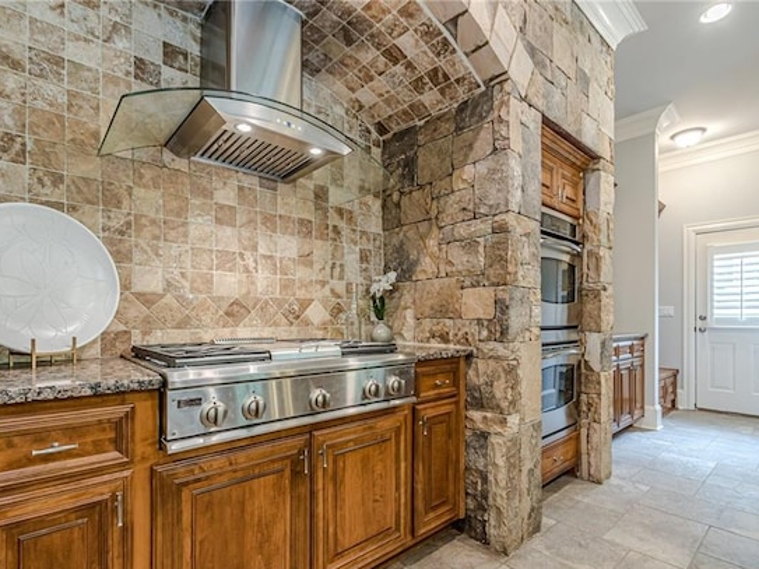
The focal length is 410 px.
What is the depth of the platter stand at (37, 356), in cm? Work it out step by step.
Opposite edges: (7, 355), (78, 353)
True size ≈ 24.6 cm
Size in pixels = √((78 − 7)² + (355 − 353)²) = 71 px
Depth = focal length × true size ÷ size in pixels = 410 × 24.6 ÷ 71 = 142.1 cm
